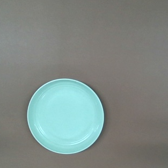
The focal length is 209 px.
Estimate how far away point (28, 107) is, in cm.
53.0
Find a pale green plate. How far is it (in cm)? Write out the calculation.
Pixel: (65, 116)
Opposite edges: (27, 116), (104, 116)
Apparent span = 104 − 27 = 77 px
Real span ≈ 20.0 cm
Depth = focal length × real span / apparent span = 209 × 20.0 / 77 = 54.3 cm
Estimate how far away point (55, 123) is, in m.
0.557
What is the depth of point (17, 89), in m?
0.554
